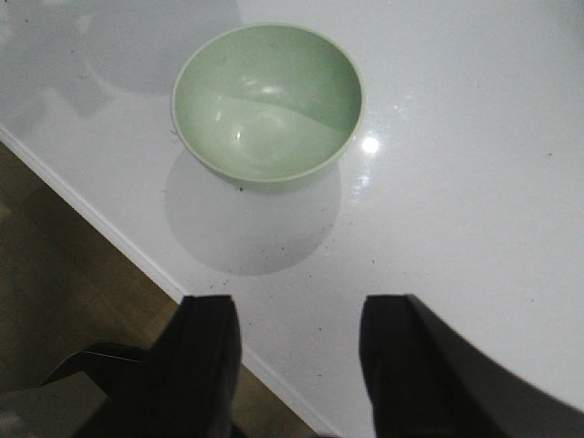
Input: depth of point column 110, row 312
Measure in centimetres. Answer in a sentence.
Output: In this image, the depth of point column 110, row 312 is roughly 108.1 centimetres.
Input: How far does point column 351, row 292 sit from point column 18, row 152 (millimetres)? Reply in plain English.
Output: Straight-line distance, point column 18, row 152 to point column 351, row 292: 288 millimetres.
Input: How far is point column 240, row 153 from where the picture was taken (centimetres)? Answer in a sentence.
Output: The estimated depth of point column 240, row 153 from the camera is 34.9 centimetres.
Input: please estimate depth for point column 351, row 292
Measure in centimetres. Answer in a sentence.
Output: The camera sees point column 351, row 292 at a depth of 31.9 centimetres.
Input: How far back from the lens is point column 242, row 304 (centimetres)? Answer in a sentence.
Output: From the lens, point column 242, row 304 is about 31.6 centimetres away.
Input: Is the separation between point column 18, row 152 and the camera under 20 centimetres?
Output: No
